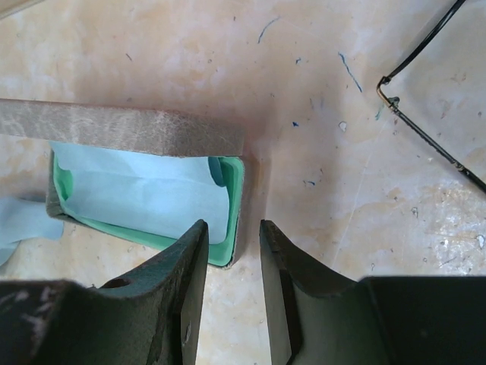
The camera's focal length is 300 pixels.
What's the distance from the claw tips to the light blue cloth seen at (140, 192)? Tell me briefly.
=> 93 millimeters from the fingertips.
